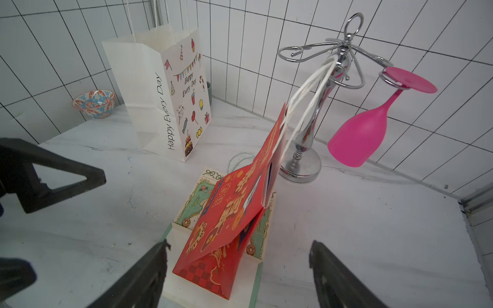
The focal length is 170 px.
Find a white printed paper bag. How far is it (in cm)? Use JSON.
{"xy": [158, 68], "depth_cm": 33.2}
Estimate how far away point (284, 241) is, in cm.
36.9
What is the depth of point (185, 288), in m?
0.299
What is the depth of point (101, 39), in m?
0.566
